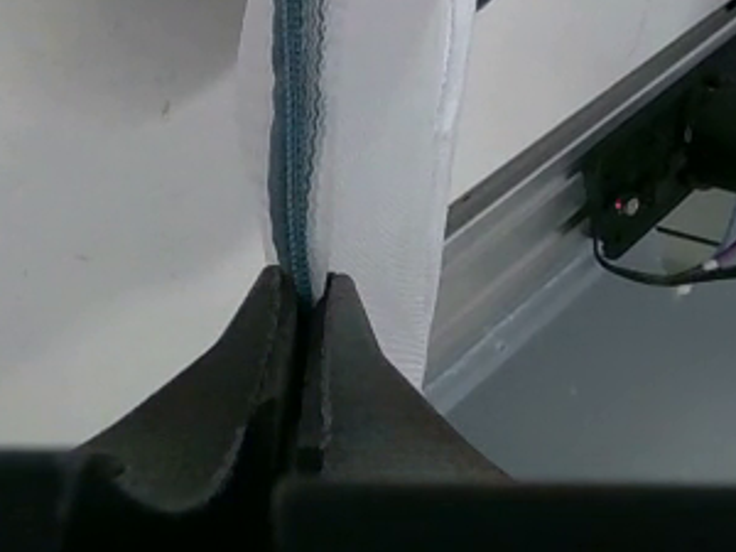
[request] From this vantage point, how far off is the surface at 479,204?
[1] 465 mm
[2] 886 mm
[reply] [1] 465 mm
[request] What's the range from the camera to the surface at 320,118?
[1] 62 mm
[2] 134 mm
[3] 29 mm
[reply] [2] 134 mm
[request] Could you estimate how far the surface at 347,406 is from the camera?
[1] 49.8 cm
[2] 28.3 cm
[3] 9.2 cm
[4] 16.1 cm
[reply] [3] 9.2 cm
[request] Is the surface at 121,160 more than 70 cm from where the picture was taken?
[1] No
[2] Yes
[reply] [1] No
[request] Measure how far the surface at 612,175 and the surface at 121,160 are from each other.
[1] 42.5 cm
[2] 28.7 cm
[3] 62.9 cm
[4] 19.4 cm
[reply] [2] 28.7 cm
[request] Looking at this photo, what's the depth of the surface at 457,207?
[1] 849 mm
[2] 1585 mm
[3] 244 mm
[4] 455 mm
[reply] [4] 455 mm
